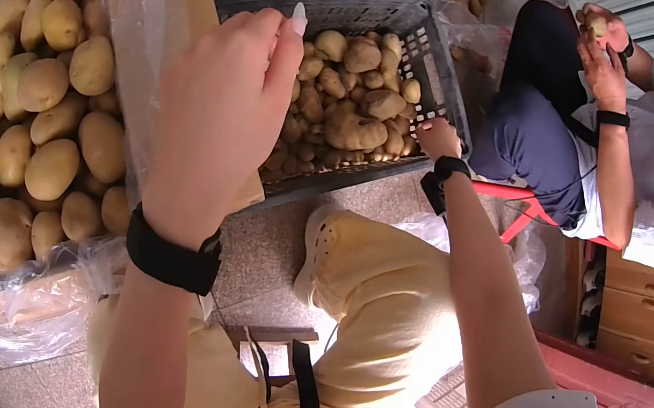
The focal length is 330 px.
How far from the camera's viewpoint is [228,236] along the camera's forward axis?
2.368ft

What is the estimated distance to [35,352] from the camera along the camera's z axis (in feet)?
0.79

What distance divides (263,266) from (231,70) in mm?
653

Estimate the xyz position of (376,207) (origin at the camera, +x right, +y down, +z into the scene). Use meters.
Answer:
(0.129, 0.010, 0.855)

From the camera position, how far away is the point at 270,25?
170 millimetres

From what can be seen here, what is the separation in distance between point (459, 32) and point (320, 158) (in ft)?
1.88

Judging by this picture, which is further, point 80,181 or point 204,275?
point 80,181

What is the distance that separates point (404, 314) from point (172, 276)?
28.4 centimetres

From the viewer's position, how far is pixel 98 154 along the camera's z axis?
0.822 ft

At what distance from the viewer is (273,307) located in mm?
772

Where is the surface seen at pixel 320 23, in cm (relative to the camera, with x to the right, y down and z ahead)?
(-0.6, -35.5, 58.2)

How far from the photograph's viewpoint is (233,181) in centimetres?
16.3

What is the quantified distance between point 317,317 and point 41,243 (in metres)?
0.69

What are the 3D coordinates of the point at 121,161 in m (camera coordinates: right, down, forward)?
(-0.187, -0.038, 0.260)

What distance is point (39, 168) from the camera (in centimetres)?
21.7

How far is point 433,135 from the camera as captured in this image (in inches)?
18.84

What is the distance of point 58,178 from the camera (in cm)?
22.8

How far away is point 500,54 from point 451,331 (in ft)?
2.92

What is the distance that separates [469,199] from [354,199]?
46.9 cm
